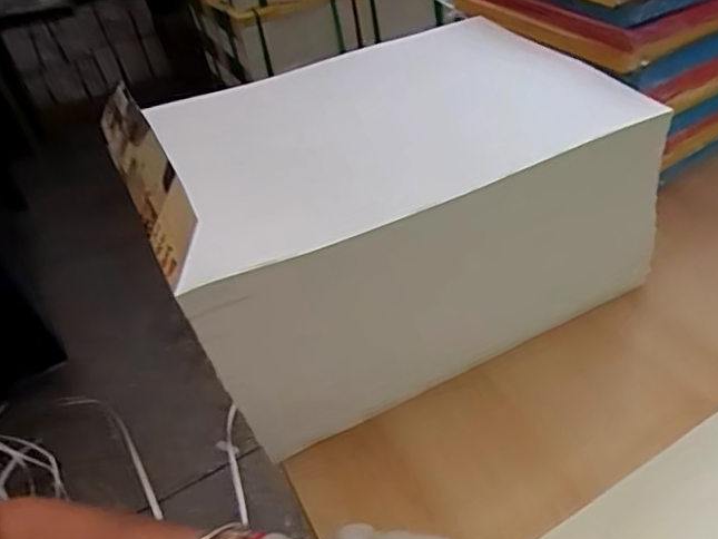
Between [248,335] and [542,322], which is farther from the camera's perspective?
[542,322]

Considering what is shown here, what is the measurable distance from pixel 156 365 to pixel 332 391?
1222mm

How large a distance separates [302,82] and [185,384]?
3.730ft

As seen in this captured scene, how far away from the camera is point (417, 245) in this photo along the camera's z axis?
430 millimetres

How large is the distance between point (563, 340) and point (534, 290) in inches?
2.45

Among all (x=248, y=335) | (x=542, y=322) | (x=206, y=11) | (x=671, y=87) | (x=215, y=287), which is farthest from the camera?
(x=206, y=11)

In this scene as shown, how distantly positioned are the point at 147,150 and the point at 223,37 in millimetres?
1962

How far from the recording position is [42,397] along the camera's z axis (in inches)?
61.91

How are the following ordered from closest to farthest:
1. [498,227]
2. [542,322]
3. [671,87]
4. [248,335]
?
[248,335] < [498,227] < [542,322] < [671,87]

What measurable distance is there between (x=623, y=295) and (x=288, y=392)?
1.032 ft

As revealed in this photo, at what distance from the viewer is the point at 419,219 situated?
0.407 metres

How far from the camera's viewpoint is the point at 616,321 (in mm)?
539

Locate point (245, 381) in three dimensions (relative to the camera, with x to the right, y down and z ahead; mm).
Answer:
(-73, 74, 423)

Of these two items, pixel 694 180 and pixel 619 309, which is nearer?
pixel 619 309

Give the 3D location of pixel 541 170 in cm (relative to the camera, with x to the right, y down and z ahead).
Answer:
(12.6, -6.8, 42.2)

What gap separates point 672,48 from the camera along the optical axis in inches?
23.55

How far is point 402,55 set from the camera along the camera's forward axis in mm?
630

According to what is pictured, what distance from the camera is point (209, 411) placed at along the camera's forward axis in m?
1.527

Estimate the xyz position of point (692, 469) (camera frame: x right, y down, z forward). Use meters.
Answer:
(0.231, 0.138, 0.407)

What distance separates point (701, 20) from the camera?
1.954 ft

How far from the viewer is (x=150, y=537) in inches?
14.63

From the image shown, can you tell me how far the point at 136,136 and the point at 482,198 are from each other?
248mm

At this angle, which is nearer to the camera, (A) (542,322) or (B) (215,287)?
(B) (215,287)
